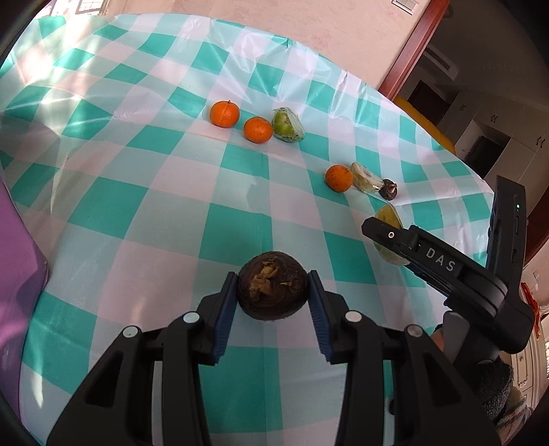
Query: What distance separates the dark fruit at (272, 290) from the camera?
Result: 0.103 m.
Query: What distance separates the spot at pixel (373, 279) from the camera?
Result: 0.195 m.
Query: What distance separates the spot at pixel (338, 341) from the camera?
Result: 0.065 m.
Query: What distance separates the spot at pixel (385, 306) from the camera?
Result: 0.176 m.
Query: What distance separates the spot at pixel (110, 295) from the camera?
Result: 0.094 m.
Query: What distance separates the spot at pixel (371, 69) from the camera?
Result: 0.547 m.
